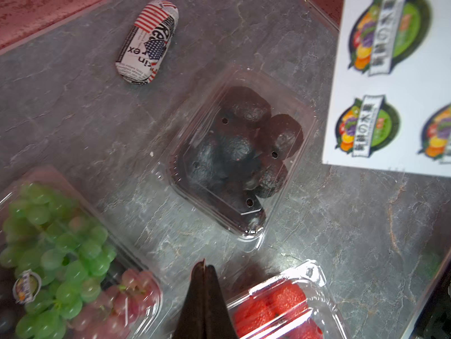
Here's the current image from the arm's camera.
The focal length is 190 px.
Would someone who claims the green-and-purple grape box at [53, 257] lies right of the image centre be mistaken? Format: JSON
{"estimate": "yes"}
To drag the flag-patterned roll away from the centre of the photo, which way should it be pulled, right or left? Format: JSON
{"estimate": "left"}
